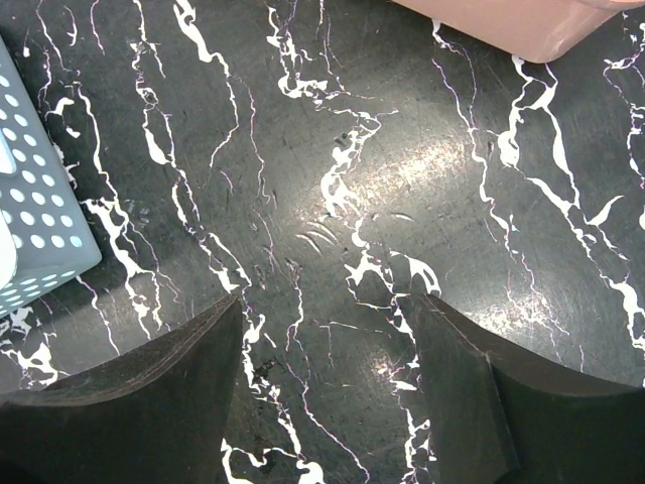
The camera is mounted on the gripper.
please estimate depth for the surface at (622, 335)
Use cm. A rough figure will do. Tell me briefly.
Along the camera's viewing axis, the surface at (622, 335) is 24 cm out.
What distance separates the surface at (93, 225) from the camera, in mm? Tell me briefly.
The surface at (93, 225) is at a depth of 307 mm.
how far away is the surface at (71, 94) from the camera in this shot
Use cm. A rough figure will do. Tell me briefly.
The distance between the lens and the surface at (71, 94) is 31 cm.
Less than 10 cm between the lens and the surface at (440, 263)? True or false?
False
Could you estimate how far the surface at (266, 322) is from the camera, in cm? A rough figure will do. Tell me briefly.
Measured from the camera, the surface at (266, 322) is 28 cm away.
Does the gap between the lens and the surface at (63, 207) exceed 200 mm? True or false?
True
